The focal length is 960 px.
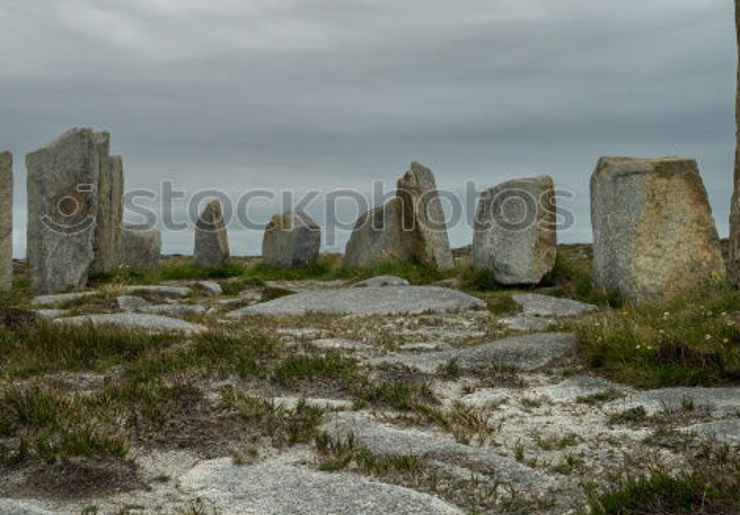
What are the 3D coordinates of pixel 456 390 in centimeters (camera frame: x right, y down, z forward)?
(85, 132, 979)

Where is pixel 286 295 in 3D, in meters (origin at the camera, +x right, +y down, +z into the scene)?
(-1.76, 0.80, 20.11)

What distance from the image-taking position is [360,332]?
14.0m

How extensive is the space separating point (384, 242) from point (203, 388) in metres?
17.2

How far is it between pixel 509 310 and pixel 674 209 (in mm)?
3193

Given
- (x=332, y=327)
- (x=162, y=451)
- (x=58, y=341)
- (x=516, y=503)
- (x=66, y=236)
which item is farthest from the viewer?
(x=66, y=236)

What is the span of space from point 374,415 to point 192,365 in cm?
240

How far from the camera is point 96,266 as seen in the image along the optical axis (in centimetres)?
2347

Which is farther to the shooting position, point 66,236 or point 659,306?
point 66,236

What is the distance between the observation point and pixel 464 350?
11.7 metres

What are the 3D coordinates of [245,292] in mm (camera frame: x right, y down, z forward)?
(-2966, 835, 22775)

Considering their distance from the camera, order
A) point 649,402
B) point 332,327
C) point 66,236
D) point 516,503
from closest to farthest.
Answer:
point 516,503 → point 649,402 → point 332,327 → point 66,236

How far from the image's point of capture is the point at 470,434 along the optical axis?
26.6 feet

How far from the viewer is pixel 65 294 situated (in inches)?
772

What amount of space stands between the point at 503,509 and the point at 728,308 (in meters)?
6.38

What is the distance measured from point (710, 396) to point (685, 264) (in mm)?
7926

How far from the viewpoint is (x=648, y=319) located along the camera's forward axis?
11.4m

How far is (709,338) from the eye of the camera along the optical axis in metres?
10.2

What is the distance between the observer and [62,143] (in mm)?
21414

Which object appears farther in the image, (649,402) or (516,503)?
(649,402)

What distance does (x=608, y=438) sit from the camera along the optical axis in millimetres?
7893

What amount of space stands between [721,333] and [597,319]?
7.02 feet

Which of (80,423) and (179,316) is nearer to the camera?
(80,423)
